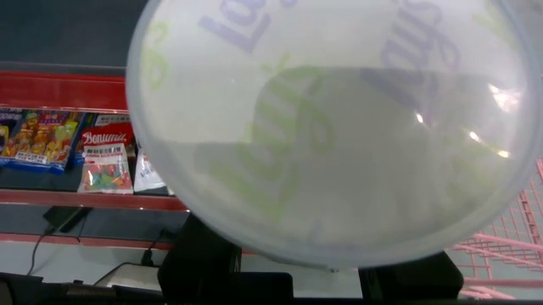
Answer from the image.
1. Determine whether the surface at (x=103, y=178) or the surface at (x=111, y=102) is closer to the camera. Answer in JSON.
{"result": "surface at (x=111, y=102)"}
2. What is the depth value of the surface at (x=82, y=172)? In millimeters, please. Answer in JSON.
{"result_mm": 662}
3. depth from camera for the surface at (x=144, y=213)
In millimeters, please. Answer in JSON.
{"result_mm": 1038}
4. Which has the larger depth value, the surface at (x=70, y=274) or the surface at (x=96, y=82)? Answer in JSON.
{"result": "surface at (x=70, y=274)"}
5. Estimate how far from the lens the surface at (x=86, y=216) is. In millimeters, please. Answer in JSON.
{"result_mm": 1032}
